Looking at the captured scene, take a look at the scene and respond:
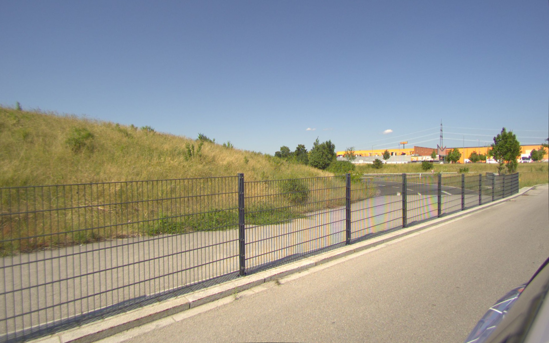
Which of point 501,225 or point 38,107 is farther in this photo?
point 38,107

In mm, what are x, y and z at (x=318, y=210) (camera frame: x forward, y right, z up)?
(12875, 2183, -1849)

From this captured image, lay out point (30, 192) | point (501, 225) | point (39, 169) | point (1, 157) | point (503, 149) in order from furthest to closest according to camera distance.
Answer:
point (503, 149), point (1, 157), point (39, 169), point (30, 192), point (501, 225)

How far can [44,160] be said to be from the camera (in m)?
12.0

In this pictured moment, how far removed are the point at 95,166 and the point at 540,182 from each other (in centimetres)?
3233

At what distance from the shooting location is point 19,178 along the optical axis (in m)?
9.99

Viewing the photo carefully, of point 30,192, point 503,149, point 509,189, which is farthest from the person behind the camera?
point 503,149

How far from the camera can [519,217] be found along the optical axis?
8.98 meters

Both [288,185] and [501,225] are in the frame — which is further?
[288,185]

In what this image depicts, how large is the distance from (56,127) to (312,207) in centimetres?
1598

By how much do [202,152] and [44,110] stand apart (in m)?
12.4

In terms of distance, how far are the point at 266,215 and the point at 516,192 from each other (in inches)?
671

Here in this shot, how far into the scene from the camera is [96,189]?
10.2 meters

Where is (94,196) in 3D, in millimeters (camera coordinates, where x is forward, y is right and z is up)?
(10109, -6279, -956)

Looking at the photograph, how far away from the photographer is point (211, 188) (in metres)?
14.3

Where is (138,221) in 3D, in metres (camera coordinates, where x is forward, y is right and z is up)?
(8.98, -4.18, -1.62)

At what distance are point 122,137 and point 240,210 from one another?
1135cm

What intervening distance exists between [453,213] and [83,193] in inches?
509

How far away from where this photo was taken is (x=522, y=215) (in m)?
9.37

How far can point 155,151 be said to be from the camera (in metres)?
16.3

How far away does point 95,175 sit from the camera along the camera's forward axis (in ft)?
37.6

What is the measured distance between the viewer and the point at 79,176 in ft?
35.9

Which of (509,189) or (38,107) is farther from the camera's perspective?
(38,107)
